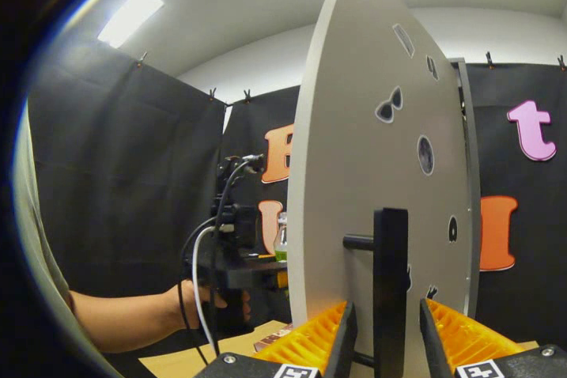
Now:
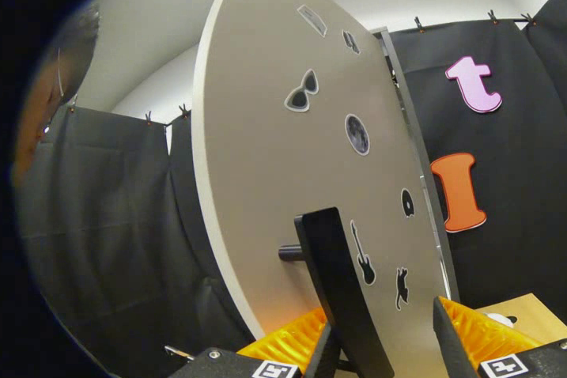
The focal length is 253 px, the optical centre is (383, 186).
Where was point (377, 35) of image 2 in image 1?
[454, 64]
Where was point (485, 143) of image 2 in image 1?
[531, 190]
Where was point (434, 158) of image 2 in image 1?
[483, 195]
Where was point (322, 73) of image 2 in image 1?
[406, 91]
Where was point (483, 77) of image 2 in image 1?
[542, 125]
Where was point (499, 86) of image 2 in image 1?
[555, 136]
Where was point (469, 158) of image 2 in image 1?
[512, 202]
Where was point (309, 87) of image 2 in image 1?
[395, 102]
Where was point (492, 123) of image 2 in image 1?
[542, 172]
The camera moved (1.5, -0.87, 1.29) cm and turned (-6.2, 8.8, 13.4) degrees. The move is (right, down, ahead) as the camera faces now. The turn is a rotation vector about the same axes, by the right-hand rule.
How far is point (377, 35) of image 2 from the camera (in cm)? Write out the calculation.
Match in image 1: (454, 64)
Lens distortion: too large to triangulate
Depth by eye ~ 42.7 cm
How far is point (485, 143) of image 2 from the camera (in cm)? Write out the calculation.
Match in image 1: (531, 190)
Lens distortion: too large to triangulate
Depth by eye ~ 76.5 cm
